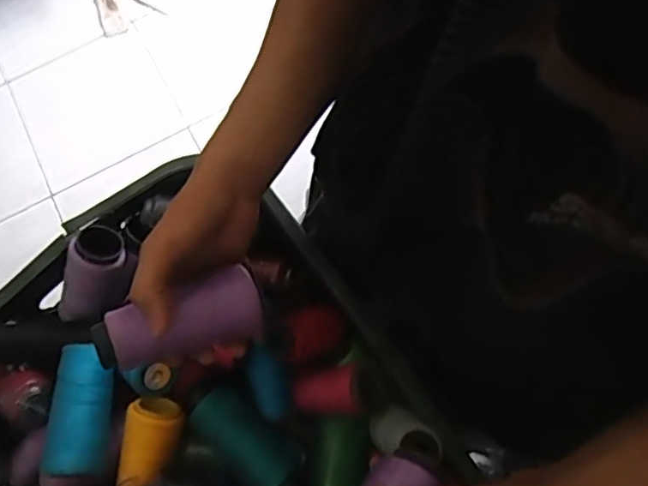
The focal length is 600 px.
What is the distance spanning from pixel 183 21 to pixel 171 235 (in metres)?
1.487

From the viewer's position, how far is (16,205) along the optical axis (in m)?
1.501

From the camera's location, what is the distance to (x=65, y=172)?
1561 millimetres

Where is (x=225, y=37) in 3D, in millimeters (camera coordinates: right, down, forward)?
(-281, -586, 1677)

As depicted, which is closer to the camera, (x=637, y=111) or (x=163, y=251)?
(x=637, y=111)

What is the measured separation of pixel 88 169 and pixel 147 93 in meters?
0.264

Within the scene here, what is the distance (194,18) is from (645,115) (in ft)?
5.442

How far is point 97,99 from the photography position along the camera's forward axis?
63.94 inches

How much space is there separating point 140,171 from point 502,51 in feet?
4.730

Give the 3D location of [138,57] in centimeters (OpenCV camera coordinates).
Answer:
(-52.6, -52.6, 164.7)

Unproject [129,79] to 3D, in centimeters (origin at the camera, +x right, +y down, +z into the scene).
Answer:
(-55.1, -46.2, 164.1)

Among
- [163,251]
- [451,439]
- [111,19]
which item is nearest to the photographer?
[163,251]

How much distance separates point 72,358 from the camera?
1.684ft

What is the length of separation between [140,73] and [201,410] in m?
1.351

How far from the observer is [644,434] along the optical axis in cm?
37.9

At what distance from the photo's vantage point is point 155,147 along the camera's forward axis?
5.110 ft

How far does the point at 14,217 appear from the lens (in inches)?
58.23

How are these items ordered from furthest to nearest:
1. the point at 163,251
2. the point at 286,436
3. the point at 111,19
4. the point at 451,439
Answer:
the point at 111,19
the point at 286,436
the point at 451,439
the point at 163,251

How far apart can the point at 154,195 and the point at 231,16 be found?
1.302m

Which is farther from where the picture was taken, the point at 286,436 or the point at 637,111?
the point at 286,436

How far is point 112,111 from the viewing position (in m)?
1.612

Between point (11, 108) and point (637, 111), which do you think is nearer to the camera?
point (637, 111)

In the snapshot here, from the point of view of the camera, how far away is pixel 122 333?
15.68 inches
